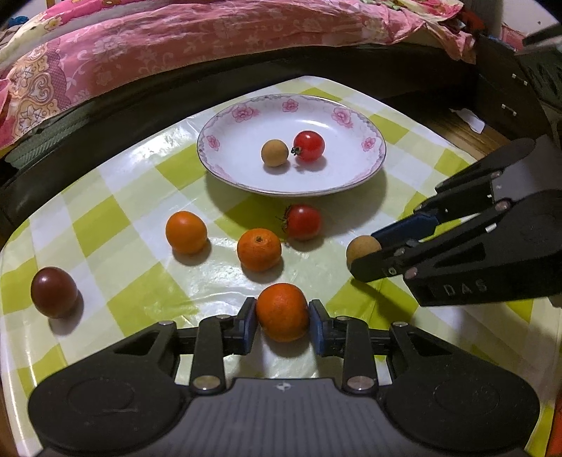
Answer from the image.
- Find the depth of the white floral plate near column 245, row 176.
A. 11.3 cm
B. 23.4 cm
- B.
- So how far away from us is the pink quilt near column 176, row 42 in this picture?
A. 49.6 cm
B. 16.3 cm
C. 23.7 cm
D. 34.3 cm
- C.
- Camera-to-red tomato near column 307, row 145 range?
A. 5.4 cm
B. 23.2 cm
C. 2.6 cm
D. 11.2 cm
- B.
- i need the depth for pixel column 161, row 162
A. 53.6 cm
B. 112.4 cm
C. 25.6 cm
- C.
